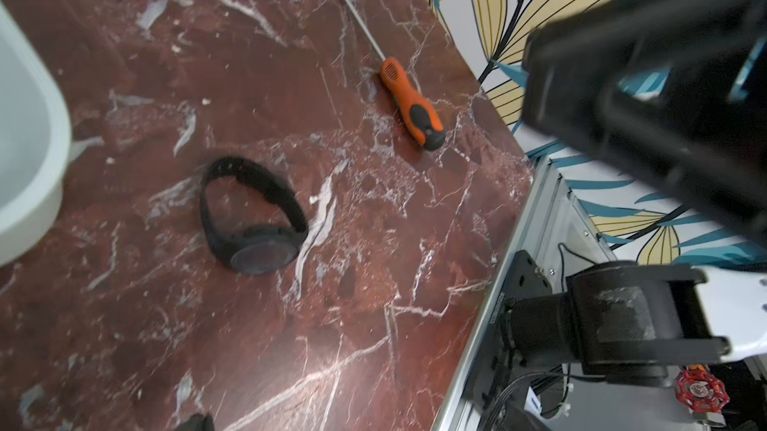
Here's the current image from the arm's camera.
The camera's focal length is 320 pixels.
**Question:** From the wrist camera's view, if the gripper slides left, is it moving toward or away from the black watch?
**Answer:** Toward.

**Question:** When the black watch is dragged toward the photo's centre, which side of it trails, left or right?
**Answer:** Left.

